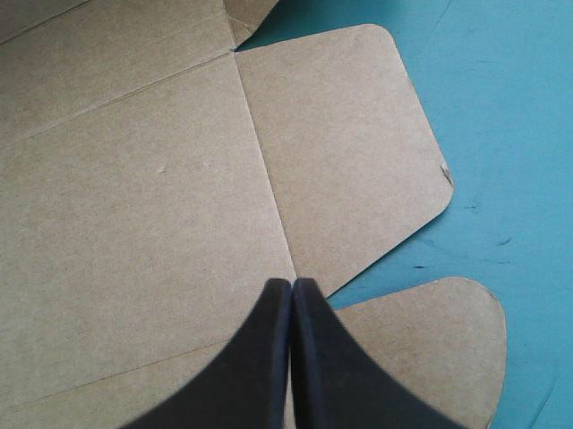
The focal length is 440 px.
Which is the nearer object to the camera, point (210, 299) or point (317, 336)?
point (317, 336)

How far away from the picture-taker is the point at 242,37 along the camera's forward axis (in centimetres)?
30.0

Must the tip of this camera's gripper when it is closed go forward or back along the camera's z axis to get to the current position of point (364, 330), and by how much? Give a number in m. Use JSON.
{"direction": "forward", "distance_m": 0.108}

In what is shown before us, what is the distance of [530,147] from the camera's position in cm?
23.5

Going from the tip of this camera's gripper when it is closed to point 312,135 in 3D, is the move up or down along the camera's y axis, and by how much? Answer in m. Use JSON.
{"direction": "up", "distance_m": 0.068}

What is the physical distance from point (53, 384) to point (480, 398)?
243 mm

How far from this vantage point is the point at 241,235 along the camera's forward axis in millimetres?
264

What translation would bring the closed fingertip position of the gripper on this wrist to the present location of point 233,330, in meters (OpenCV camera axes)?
(-0.031, 0.045, 0.129)

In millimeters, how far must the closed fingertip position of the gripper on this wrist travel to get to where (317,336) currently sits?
35

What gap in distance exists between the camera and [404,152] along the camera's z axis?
250 mm

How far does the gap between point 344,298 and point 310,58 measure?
0.494 ft

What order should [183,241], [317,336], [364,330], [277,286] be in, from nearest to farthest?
[317,336] < [277,286] < [364,330] < [183,241]

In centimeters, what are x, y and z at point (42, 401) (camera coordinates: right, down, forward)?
(-14.8, 12.7, 27.2)

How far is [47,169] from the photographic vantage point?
318mm

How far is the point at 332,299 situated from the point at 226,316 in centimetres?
6.2

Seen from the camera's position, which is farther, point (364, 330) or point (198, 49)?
point (198, 49)

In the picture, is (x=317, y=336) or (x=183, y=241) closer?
(x=317, y=336)

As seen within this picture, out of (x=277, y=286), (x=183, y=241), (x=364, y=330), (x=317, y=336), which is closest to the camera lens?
(x=317, y=336)

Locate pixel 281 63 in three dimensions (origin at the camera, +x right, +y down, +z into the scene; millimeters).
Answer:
(-3, -84, 287)

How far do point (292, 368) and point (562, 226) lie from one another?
183 mm

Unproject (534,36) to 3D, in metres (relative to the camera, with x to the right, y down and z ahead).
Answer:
(0.139, -0.088, 0.250)

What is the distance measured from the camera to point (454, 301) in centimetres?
22.4

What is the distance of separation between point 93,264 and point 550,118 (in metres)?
0.282

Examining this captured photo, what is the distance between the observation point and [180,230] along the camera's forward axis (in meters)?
0.277

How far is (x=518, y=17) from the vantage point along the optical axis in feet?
0.836

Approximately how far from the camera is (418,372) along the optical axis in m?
0.219

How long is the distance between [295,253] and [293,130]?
0.247 ft
